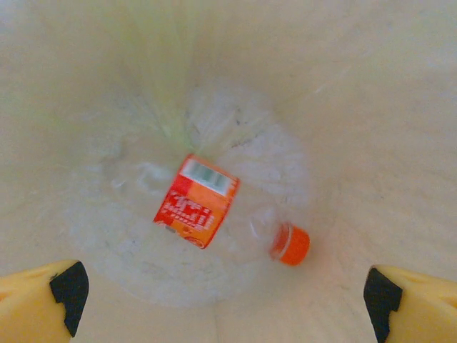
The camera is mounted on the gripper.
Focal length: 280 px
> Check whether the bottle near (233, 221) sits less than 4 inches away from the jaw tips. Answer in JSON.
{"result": false}
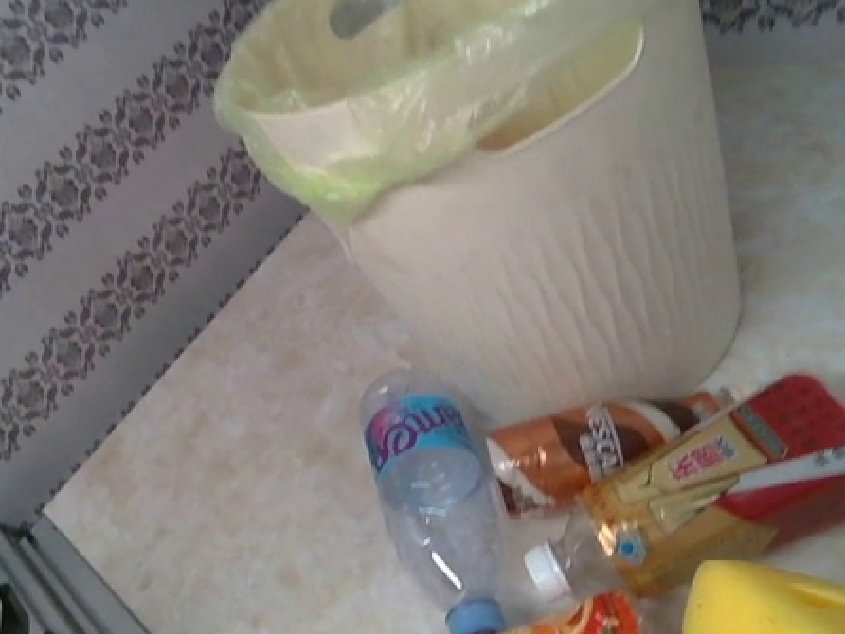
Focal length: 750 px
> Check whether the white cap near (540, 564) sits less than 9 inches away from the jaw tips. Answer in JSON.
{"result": false}
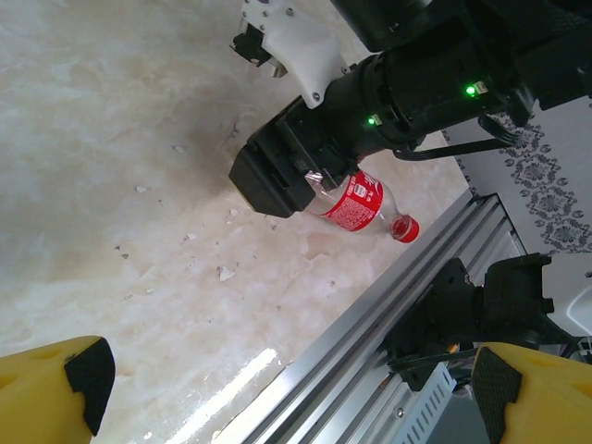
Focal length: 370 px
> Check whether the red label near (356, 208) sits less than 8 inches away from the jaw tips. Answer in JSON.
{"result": false}
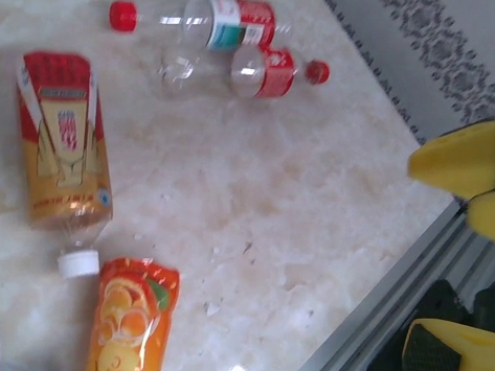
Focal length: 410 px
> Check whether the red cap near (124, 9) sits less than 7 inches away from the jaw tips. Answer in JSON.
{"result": false}
